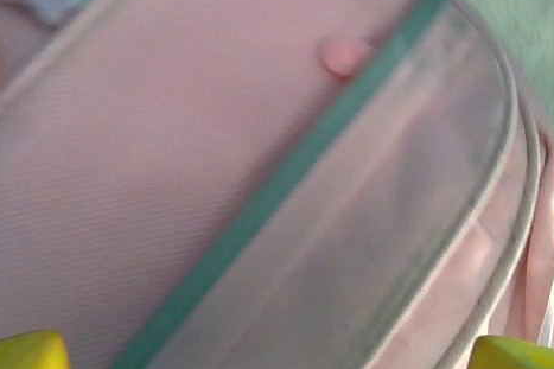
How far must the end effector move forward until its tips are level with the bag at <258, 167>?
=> 0.078 metres
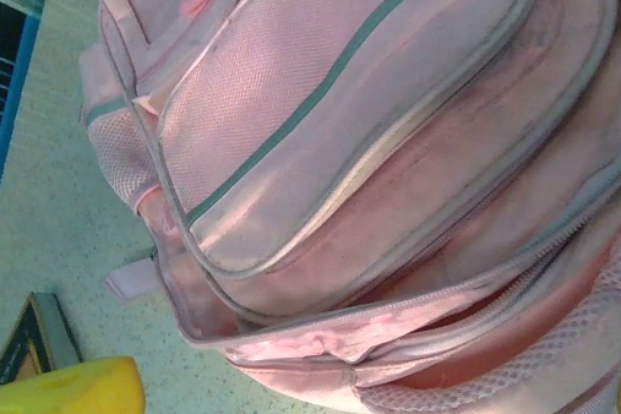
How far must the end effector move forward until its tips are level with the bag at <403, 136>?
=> 0.107 metres
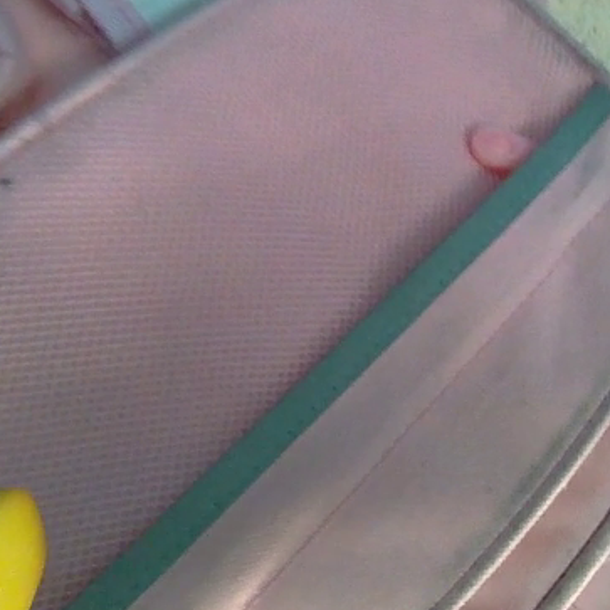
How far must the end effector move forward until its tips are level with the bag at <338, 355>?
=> 0.062 metres
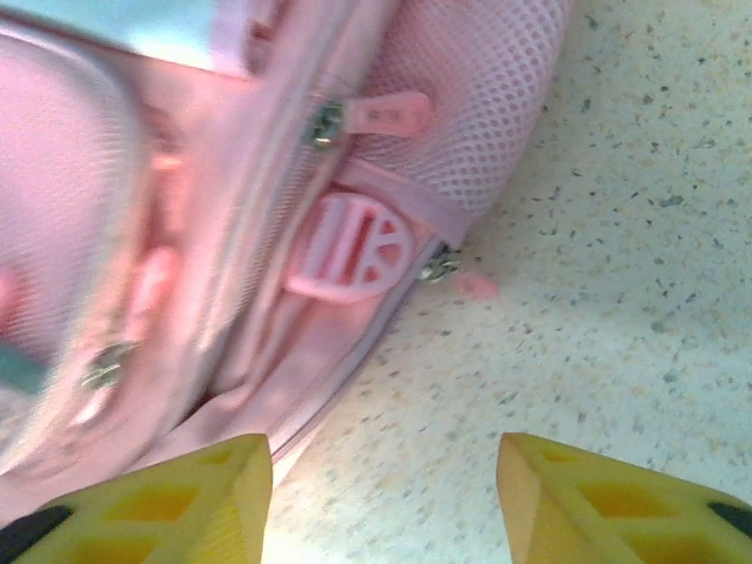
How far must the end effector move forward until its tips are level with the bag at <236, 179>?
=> 0.061 metres
